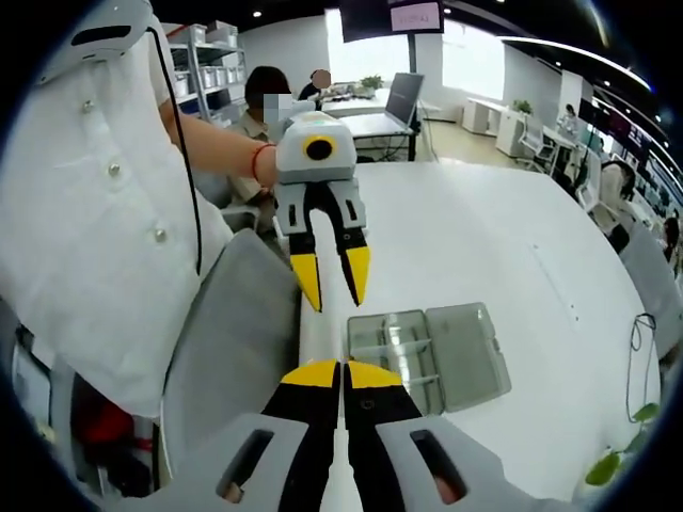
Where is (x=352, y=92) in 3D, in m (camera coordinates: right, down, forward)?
(0.135, -2.205, 2.354)

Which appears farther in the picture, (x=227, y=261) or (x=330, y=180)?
(x=227, y=261)

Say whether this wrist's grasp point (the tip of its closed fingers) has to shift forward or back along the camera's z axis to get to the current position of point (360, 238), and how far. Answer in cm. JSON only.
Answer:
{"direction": "forward", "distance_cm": 7.1}

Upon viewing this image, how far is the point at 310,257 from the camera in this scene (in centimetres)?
18.4

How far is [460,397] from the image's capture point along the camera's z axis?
233 millimetres

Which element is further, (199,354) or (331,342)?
(331,342)

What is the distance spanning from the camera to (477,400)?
223mm

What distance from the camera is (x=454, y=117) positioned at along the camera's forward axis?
3.759 metres

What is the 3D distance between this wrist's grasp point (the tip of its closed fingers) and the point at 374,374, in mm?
37

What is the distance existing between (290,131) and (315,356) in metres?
0.302

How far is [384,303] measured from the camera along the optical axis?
0.380 meters

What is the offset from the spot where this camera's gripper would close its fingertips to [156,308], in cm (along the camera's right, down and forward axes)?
(-18.1, -1.6, 3.2)

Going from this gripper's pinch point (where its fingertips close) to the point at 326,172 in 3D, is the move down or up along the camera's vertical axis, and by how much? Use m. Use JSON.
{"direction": "up", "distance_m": 0.146}

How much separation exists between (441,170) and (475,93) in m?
4.816

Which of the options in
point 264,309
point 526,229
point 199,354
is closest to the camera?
point 199,354

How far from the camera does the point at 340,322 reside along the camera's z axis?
361 mm

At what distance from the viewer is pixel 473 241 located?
46.2 centimetres

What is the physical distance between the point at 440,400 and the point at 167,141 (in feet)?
1.564

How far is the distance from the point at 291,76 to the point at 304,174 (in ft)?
15.171

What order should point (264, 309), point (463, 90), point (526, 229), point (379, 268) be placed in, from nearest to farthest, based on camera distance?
point (264, 309) < point (379, 268) < point (526, 229) < point (463, 90)

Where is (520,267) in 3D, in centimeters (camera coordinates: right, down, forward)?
(40.5, 1.5, 39.7)

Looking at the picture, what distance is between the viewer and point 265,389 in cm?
27.3

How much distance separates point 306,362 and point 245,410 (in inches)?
4.82

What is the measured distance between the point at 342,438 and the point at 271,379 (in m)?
0.136

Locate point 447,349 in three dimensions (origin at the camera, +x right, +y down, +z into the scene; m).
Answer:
(0.153, 0.129, 0.285)

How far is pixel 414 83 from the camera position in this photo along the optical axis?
620 mm
